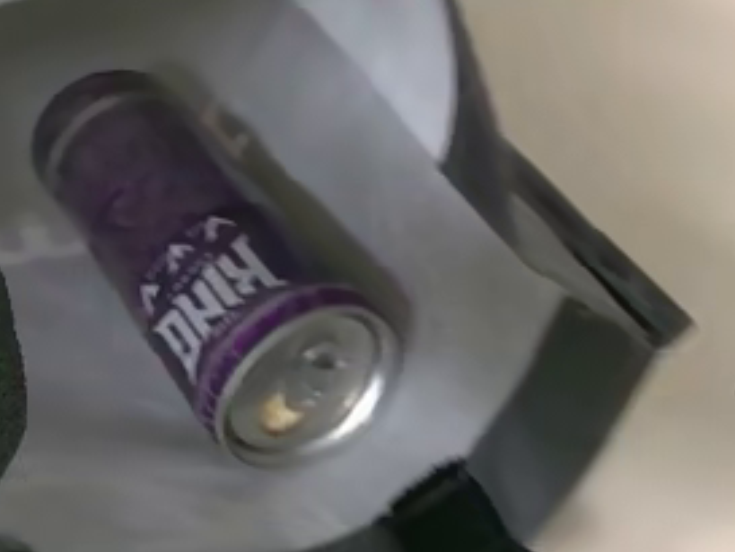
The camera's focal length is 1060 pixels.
Q1. i need the depth for the point at (x=316, y=173)
Use m. Reply in plain English.
A1. The point at (x=316, y=173) appears at a camera distance of 0.331 meters.

Q2. Any idea how far the point at (x=316, y=173) is from the point at (x=106, y=424) in m? Reply in plain English.
A2. The point at (x=316, y=173) and the point at (x=106, y=424) sit about 0.096 meters from each other.

Q3. Say whether the point at (x=647, y=130) sits closer to the lens than the point at (x=106, y=424) does. Write 1 for yes and 0 for no.
A3. 0

Q4. From where this photo was taken, how far away is the point at (x=152, y=133) in m? Reply in plain English.
A4. The distance from the camera to the point at (x=152, y=133) is 0.344 meters.

Q5. The point at (x=44, y=130) — depth in m? Reply in plain English.
A5. The point at (x=44, y=130) appears at a camera distance of 0.363 meters.

